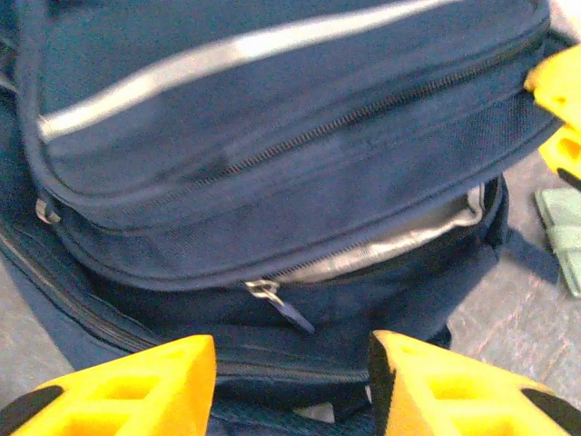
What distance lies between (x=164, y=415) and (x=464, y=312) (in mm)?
283

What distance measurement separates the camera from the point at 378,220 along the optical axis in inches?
5.80

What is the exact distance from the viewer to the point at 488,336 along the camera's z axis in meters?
0.286

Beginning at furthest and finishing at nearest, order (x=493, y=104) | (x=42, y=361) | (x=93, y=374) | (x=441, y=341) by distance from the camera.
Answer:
(x=441, y=341)
(x=42, y=361)
(x=493, y=104)
(x=93, y=374)

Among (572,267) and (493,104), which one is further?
(572,267)

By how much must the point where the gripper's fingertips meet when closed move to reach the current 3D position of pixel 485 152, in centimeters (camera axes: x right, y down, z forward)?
(7.9, -6.1, 4.8)

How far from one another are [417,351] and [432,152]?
91 mm

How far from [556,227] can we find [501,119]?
0.274m

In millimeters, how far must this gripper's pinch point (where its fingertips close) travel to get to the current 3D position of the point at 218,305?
103

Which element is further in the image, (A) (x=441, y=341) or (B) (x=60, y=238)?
(A) (x=441, y=341)

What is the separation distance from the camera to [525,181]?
0.359m

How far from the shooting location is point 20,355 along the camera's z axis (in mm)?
205

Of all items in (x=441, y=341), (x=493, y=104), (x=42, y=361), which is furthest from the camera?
(x=441, y=341)

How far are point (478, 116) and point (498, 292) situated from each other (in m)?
0.219

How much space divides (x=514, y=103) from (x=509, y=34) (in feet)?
0.088

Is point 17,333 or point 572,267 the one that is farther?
point 572,267

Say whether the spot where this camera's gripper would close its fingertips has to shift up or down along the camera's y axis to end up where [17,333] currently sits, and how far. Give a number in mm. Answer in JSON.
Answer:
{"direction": "down", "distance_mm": 33}

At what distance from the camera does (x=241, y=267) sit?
0.503 ft

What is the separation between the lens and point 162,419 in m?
0.061

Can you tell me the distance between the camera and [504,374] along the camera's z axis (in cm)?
6.8

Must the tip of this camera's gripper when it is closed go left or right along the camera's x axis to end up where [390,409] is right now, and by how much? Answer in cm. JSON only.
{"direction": "right", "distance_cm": 2.1}

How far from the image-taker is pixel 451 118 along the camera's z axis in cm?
13.8

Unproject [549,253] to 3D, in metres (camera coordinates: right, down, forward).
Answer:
(0.248, 0.033, 0.332)

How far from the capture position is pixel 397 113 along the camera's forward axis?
137mm

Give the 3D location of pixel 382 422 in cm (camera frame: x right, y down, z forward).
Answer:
(2.2, 4.7, 8.2)

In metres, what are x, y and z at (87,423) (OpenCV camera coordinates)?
(-0.034, 0.035, 0.061)
